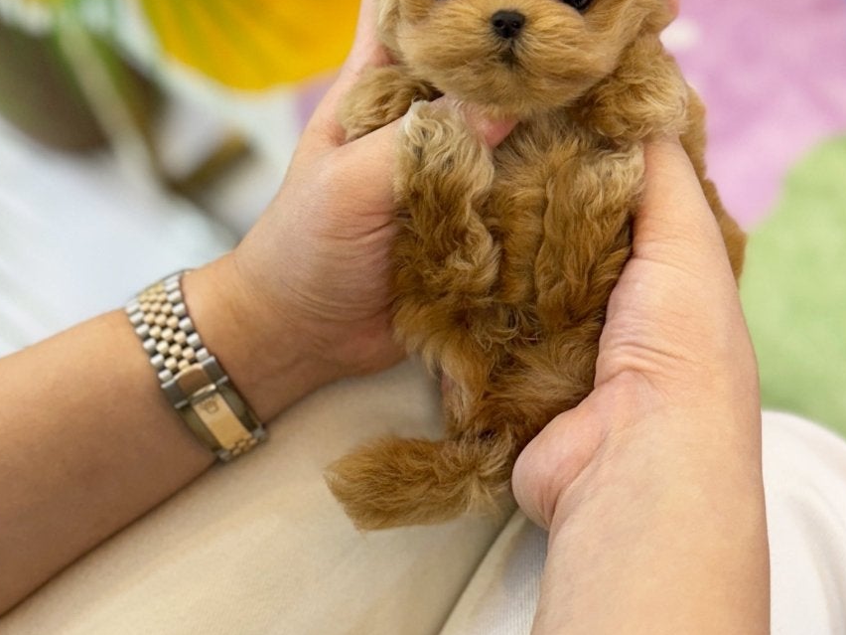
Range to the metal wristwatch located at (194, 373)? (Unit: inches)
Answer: 22.2 inches
